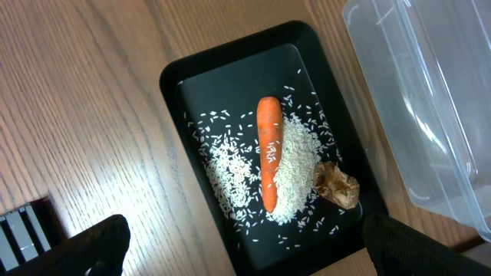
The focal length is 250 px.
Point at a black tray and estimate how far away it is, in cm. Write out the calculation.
Location: (217, 80)
Endpoints: (200, 184), (352, 122)
Size in the image = sqrt((352 - 200)**2 + (184 - 122)**2) = 164 px
Physical size ~ 19.7 cm
Distance from the camera = focal length * physical size / size in the image = 250 * 19.7 / 164 = 30.0 cm
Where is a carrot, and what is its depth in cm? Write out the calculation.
Location: (270, 113)
Endpoints: (270, 96), (270, 211)
Size in the image = 211 - 96 = 115 px
Physical size ~ 13.7 cm
Distance from the camera = focal length * physical size / size in the image = 250 * 13.7 / 115 = 29.8 cm
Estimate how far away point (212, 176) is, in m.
0.302
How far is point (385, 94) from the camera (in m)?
0.307
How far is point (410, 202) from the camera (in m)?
0.336
